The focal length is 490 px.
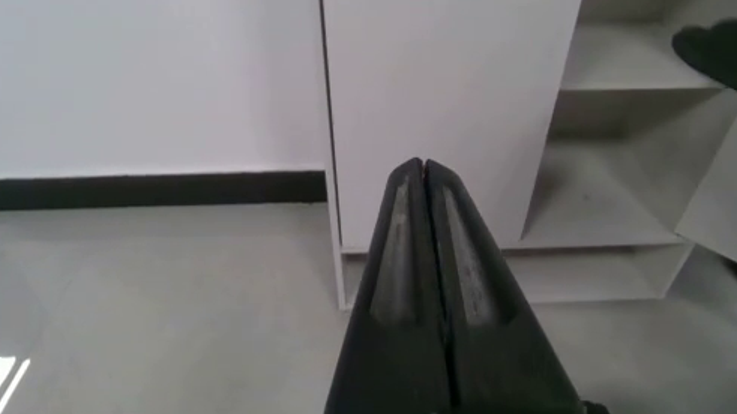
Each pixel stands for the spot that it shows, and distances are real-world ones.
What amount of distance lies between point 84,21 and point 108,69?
5.7 cm

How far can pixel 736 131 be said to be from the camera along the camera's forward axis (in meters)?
0.44

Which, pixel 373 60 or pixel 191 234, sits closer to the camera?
pixel 373 60

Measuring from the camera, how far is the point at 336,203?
0.50 m

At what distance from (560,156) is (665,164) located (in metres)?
0.12

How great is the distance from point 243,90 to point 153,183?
7.55 inches

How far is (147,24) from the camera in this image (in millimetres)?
549

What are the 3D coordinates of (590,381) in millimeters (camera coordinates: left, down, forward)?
(-235, 184, 510)

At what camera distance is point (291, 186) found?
2.208 feet

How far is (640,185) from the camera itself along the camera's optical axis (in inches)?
23.17

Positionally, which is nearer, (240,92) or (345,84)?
(345,84)

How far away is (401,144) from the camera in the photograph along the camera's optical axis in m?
0.46

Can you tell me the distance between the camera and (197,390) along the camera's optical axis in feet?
1.66

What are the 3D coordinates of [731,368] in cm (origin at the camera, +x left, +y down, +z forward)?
(-39.8, 17.7, 52.2)

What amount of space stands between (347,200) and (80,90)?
1.213ft

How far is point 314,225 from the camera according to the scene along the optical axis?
0.66m

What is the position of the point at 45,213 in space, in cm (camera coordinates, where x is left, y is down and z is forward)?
(43.7, 0.9, 67.5)

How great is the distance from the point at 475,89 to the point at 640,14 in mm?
327

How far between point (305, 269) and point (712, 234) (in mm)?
462

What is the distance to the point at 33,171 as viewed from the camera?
67.3 centimetres

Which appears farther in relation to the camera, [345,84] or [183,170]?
[183,170]
